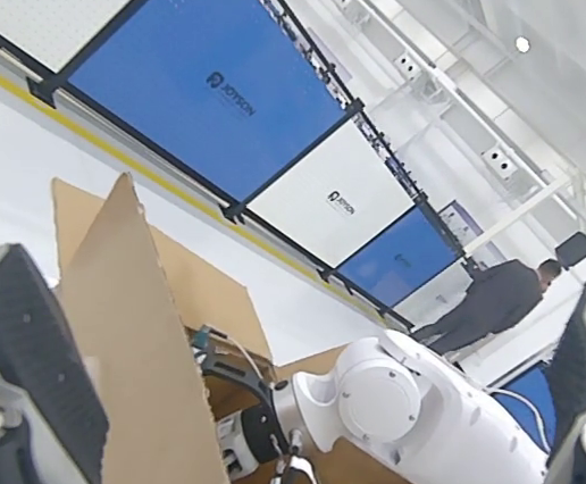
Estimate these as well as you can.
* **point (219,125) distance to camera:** 324.1 cm
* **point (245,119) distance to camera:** 328.1 cm
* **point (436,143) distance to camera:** 759.9 cm
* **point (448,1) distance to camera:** 814.4 cm
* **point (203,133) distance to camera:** 323.0 cm
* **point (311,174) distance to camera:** 392.2 cm
